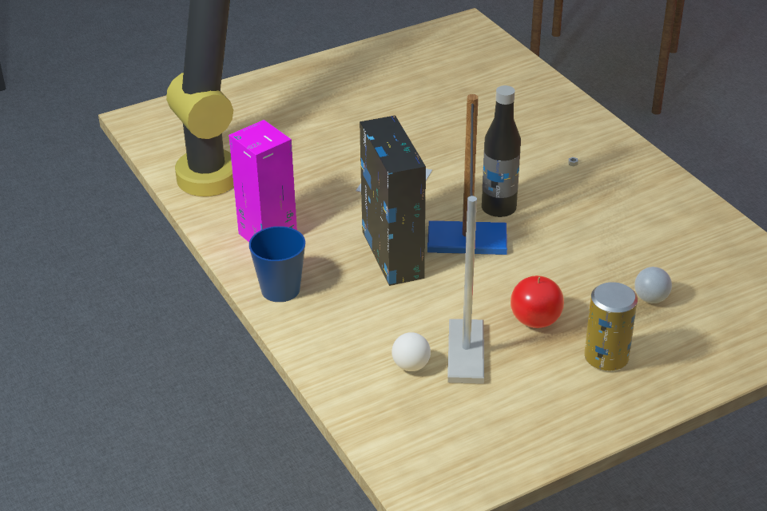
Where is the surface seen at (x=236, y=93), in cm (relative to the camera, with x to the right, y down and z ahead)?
(-28.5, -31.2, 255.7)

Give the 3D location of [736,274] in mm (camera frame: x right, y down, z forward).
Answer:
(563, 30, 2115)

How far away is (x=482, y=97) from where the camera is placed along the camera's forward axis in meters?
2.540

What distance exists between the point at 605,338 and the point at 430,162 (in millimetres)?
597

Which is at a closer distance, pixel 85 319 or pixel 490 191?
pixel 490 191

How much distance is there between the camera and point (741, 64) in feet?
13.741

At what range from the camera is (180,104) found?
220.4cm

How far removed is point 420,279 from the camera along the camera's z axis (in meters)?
2.111

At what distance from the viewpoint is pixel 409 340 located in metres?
1.916

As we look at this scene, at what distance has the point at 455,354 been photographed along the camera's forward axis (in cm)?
195.3

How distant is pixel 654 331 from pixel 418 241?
386 millimetres

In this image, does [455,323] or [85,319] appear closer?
[455,323]

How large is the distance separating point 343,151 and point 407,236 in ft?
1.311

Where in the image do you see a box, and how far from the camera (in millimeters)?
[393,200], 1997 millimeters

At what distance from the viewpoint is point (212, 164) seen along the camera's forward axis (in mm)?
2278

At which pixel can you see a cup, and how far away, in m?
(278, 262), 2.005 m

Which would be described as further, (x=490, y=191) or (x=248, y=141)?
(x=490, y=191)

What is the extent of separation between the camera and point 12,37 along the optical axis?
436.3 cm

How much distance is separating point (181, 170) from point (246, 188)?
0.742ft
